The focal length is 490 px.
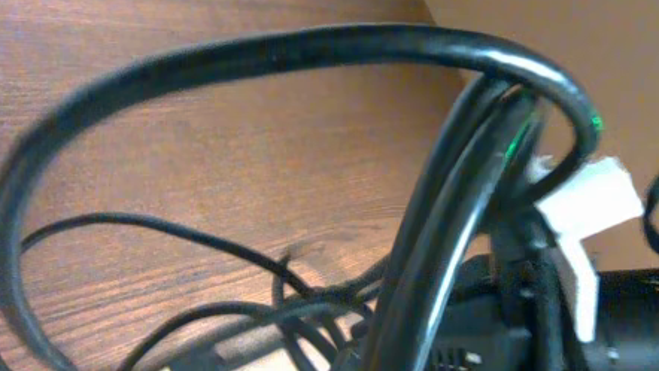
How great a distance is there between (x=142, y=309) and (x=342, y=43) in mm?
379

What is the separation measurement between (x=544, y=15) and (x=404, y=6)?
240 millimetres

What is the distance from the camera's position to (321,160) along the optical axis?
582 mm

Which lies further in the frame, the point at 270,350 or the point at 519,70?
the point at 270,350

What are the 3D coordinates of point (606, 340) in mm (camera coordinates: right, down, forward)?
(112, 63, 182)

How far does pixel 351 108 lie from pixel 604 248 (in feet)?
1.584

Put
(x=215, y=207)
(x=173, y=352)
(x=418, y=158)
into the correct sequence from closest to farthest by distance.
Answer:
(x=173, y=352) < (x=215, y=207) < (x=418, y=158)

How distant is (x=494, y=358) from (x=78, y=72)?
42.3 cm

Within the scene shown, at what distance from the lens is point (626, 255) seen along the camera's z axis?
72.7 centimetres

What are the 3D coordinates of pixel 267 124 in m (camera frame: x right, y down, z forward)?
(-0.068, -0.068, 0.557)

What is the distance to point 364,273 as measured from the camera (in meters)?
0.547

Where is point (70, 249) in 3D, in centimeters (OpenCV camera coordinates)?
(-19.5, 4.9, 38.8)

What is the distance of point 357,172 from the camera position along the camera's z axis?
2.003 ft

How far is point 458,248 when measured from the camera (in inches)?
2.68

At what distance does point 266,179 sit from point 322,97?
163mm

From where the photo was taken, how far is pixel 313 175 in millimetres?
566

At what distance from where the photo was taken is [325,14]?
2.322 feet

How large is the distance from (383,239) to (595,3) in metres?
0.495

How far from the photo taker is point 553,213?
168 millimetres

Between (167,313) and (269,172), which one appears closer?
(167,313)

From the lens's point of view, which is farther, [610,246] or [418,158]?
[610,246]

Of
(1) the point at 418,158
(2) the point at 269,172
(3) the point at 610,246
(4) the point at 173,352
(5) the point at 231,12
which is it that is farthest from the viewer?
(3) the point at 610,246

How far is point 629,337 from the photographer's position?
18.1cm
